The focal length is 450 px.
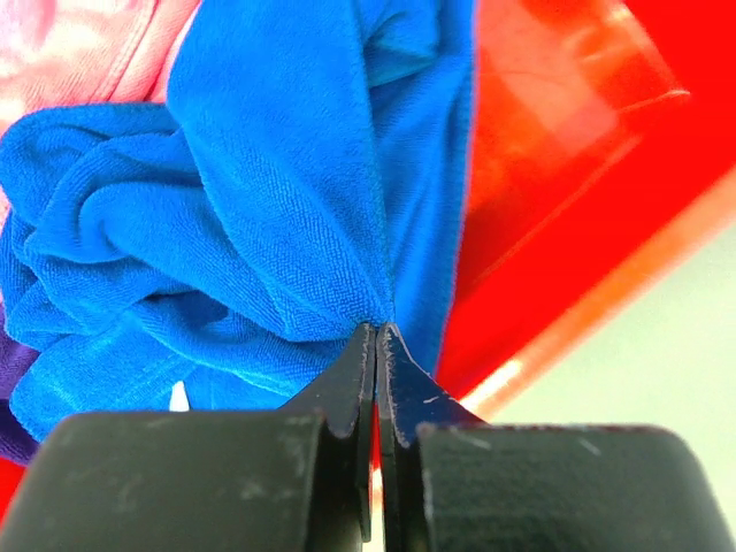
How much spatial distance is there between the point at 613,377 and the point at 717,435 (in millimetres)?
75

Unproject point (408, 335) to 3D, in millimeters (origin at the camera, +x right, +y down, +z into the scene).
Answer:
(15, 24, 188)

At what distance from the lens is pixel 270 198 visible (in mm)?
146

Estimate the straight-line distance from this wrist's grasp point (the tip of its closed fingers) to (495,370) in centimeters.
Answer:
5.2

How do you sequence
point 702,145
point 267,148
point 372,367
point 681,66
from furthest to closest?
point 681,66 → point 702,145 → point 267,148 → point 372,367

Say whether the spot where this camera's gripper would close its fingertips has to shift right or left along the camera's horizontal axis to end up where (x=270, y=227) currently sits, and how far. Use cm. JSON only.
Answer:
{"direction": "left", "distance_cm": 3.5}

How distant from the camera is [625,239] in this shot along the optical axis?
170 mm

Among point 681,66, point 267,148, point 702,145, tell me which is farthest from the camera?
point 681,66

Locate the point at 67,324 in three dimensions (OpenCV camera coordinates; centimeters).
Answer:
(-13.8, 2.2, 20.0)

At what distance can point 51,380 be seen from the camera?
0.209 metres

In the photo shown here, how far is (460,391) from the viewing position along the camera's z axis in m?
0.176

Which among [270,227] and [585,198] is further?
[585,198]

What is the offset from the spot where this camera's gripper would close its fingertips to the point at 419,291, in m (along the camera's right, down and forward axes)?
(0.018, -0.013, 0.043)

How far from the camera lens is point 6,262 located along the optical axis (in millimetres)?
198

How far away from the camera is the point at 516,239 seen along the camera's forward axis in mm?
233

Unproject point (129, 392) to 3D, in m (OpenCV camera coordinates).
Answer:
(-0.116, 0.055, 0.210)

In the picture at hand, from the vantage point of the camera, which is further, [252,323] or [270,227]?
[252,323]

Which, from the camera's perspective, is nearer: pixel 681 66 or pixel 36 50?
pixel 36 50

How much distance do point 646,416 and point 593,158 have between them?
6.00 inches

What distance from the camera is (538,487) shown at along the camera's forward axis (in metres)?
0.031

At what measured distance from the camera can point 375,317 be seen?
5.61 inches

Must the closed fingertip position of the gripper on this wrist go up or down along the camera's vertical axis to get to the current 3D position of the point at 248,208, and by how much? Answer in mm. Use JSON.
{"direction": "up", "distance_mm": 42}

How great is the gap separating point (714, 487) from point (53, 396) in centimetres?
36.9

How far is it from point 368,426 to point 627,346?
0.219 m

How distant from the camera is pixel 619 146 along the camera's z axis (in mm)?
222

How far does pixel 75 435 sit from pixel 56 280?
0.189 meters

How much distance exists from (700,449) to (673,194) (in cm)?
18.1
